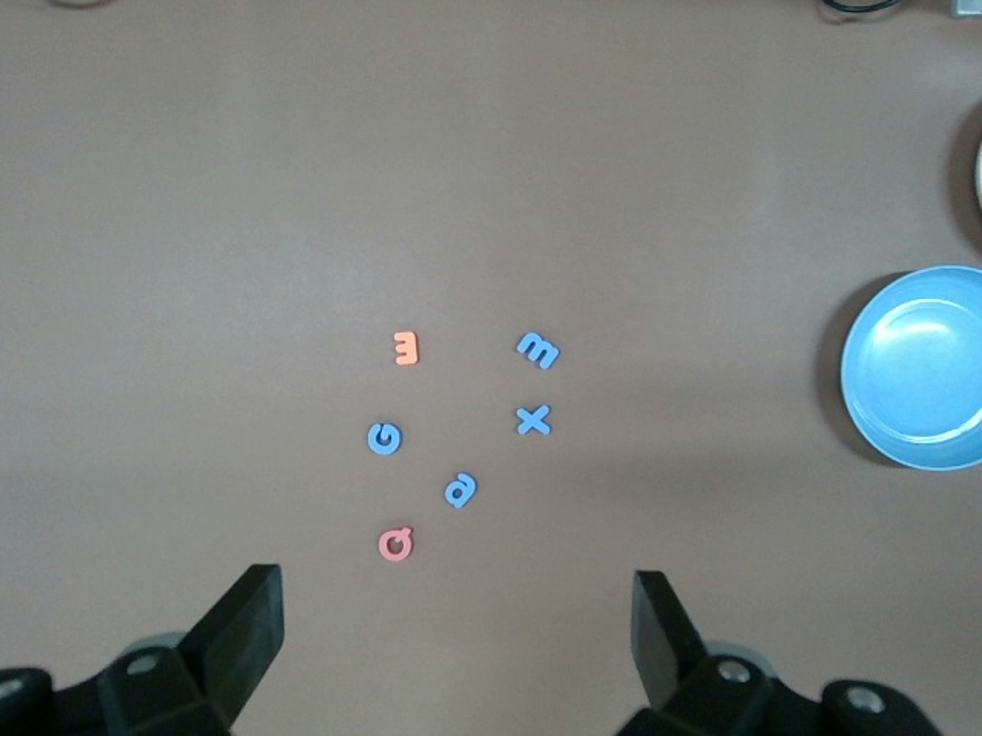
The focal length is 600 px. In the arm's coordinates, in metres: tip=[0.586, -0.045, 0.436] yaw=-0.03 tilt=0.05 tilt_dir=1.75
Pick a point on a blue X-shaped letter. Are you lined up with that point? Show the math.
Blue X-shaped letter: pixel (533, 420)
Spot straight below the gripper: (491, 421)
Error right in the image ~ 0.042 m
Error up in the image ~ 0.000 m
Image right, in the arm's axes = (cos(yaw), sin(yaw)) = (cos(-0.03), sin(-0.03)) = (1.000, -0.030)
Image up, in the arm's axes = (-sin(yaw), cos(yaw)) = (0.030, 1.000)
Move = error right * image right + error up * image up = 0.042 * (1.000, -0.030) + 0.000 * (0.030, 1.000) = (0.042, -0.001) m
New position = tip + move = (0.586, -0.045) + (0.042, -0.001) = (0.628, -0.046) m
Distance to move = sqrt(0.042**2 + (-0.001)**2) = 0.042 m
Lined up (within 0.02 m)? 0.042 >= 0.02, so no
